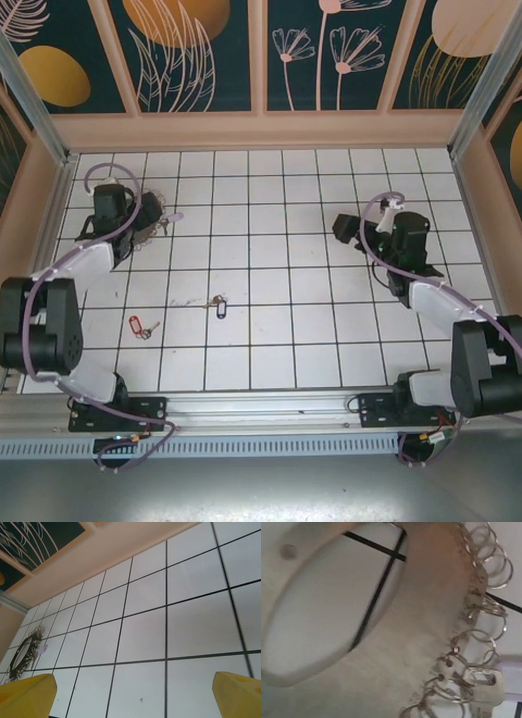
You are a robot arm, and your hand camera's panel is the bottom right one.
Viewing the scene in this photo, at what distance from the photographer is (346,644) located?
0.699 feet

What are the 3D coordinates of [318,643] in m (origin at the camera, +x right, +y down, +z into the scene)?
(-0.038, 0.012, 0.210)

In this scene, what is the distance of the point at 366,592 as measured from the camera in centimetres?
22.3

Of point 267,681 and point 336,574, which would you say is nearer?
point 267,681

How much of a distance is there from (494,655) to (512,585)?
0.050 m

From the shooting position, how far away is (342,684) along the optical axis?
0.206 m

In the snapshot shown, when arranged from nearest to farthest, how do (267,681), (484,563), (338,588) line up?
1. (267,681)
2. (338,588)
3. (484,563)

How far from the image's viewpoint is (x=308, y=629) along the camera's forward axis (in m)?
0.211

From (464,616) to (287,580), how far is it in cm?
10.3

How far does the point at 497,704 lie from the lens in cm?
21.8

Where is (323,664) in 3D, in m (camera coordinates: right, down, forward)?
(-0.035, 0.022, 0.208)

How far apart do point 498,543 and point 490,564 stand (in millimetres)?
17

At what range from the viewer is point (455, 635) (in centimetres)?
22.5

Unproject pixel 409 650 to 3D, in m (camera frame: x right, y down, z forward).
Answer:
(0.011, 0.017, 0.218)

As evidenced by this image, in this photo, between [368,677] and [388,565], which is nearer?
[368,677]

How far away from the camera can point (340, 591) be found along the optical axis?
0.724 feet

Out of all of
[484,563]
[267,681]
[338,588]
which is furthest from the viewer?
[484,563]

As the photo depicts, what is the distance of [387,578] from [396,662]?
0.049 metres

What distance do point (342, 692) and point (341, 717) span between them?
0.012 meters

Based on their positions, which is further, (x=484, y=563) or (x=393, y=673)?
(x=484, y=563)

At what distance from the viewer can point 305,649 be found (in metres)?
0.208

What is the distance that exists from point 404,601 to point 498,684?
0.236 ft

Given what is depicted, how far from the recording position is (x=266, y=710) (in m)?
0.197
